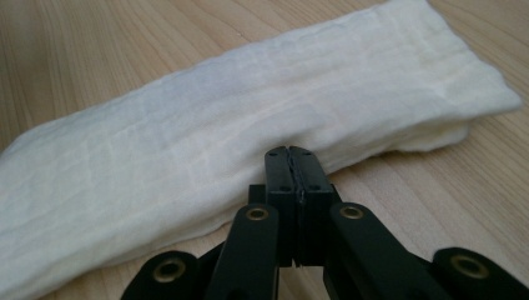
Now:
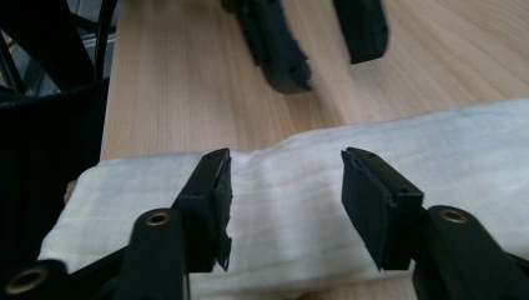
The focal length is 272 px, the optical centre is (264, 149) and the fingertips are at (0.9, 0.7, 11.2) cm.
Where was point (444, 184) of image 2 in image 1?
[159, 151]
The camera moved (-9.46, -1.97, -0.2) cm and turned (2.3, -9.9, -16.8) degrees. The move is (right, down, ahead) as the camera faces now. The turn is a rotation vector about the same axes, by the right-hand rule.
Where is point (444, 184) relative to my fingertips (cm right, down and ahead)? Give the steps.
Same point in image 1: (159, 151)
Lens distortion: small
Without the rotation = (159, 151) rotated by (-2.3, 9.9, 16.8) degrees = (212, 139)
Shift in x = 212 − 444 = -232 px
Pixels from centre = 212 − 264 = -52 px
Depth = (focal length × move right − pixels from centre × move ahead) / shift = (272 × (-9.46) − (-52) × (-0.2)) / (-232) = (-2573.12 − 10.4) / (-232) = -2583.52 / (-232) = 11.1 cm
Right of the camera = (x − centre x) × depth / focal length = (444 − 264) × 11.1 / 272 = 7.3 cm
Down from the camera = (y − centre y) × depth / focal length = (184 − 149) × 11.1 / 272 = 1.4 cm
Offset = (right, down, depth) − fingertips = (7.3, 1.4, 11.1) − (0.9, 0.7, 11.2) = (6.4, 0.7, -0.1) cm
If I closed now, would that point be between the fingertips? no
